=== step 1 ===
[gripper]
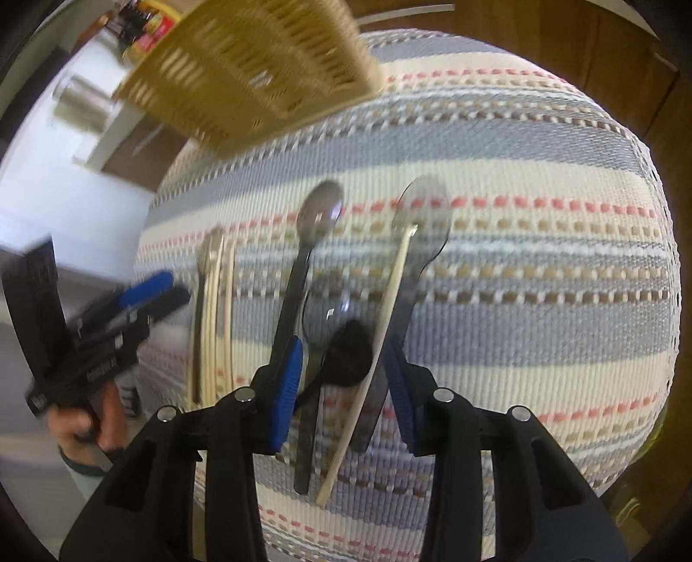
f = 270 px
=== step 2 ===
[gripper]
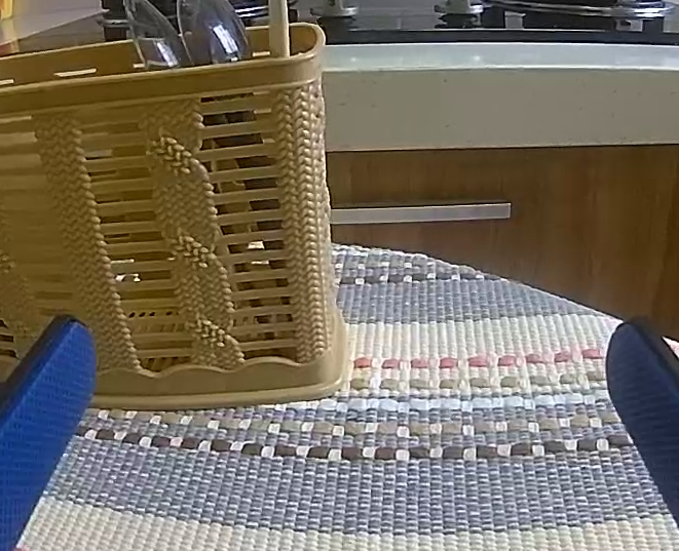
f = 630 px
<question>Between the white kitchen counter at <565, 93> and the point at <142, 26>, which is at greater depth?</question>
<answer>white kitchen counter at <565, 93></answer>
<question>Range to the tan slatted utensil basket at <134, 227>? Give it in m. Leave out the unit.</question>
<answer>0.224</answer>
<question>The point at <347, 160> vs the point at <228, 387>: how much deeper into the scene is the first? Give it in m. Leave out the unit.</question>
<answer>0.112</answer>
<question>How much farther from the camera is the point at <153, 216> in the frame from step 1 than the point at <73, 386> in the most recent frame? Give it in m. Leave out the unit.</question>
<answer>0.197</answer>
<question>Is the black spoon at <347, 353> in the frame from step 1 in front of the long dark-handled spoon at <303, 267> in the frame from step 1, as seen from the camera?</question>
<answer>yes</answer>
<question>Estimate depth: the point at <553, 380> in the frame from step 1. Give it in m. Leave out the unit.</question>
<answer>0.107</answer>
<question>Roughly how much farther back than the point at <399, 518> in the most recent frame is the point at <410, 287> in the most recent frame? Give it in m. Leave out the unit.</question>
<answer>0.125</answer>
